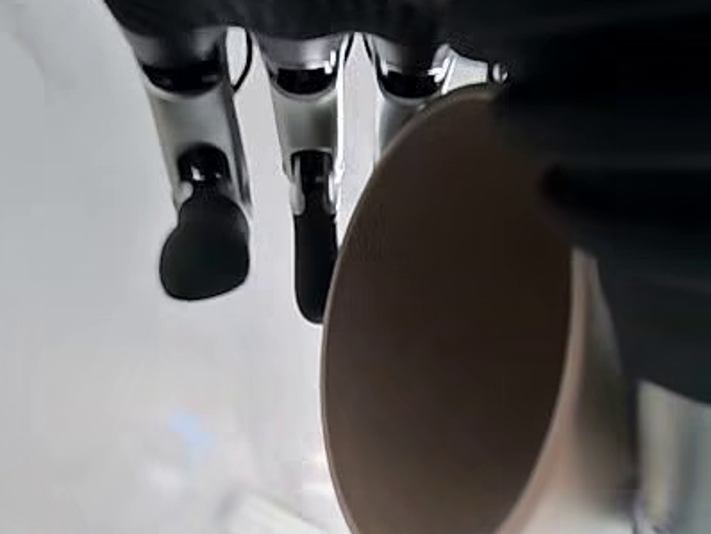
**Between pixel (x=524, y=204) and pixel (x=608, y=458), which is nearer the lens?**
Pixel (x=608, y=458).

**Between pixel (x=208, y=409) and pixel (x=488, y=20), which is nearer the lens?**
Pixel (x=488, y=20).

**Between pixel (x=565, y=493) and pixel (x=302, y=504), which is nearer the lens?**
Pixel (x=565, y=493).

